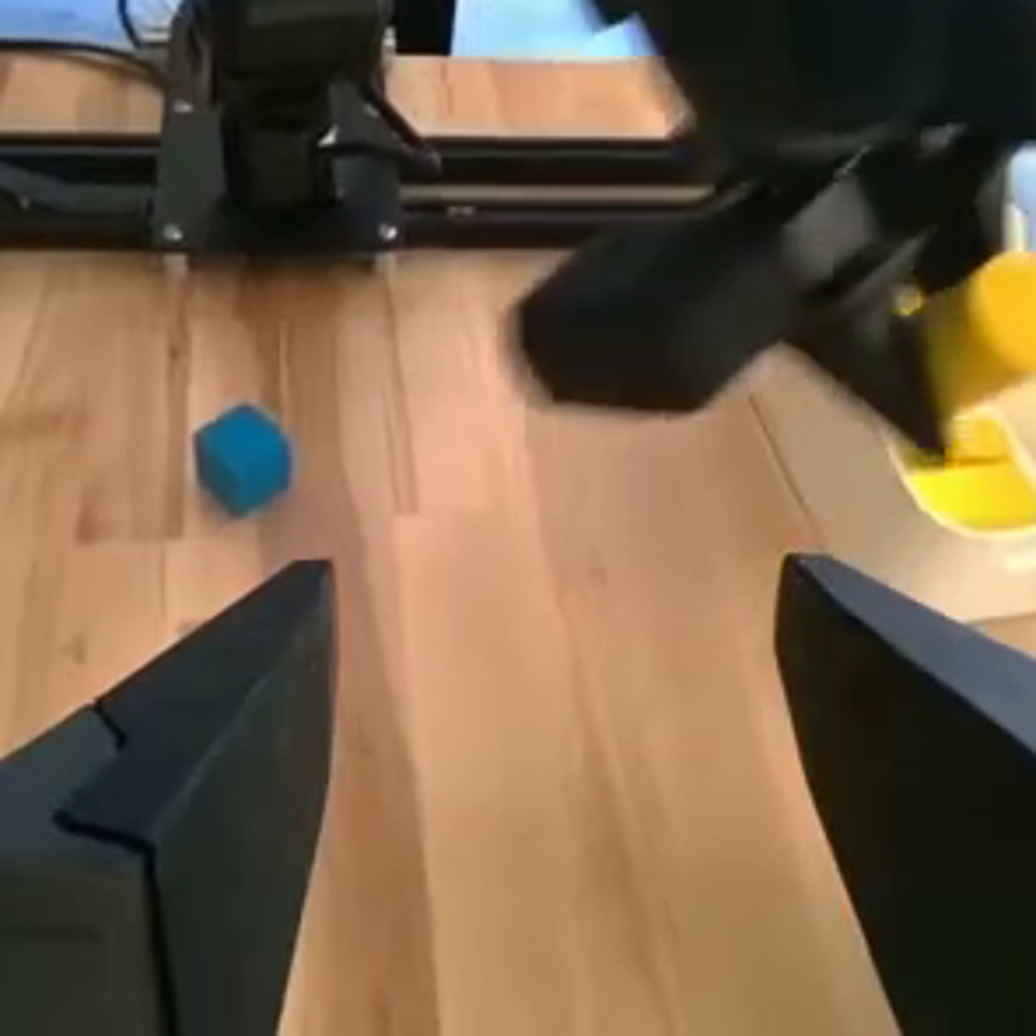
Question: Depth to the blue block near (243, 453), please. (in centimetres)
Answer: 47.0 cm

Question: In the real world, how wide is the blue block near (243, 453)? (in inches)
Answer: 1.5 in

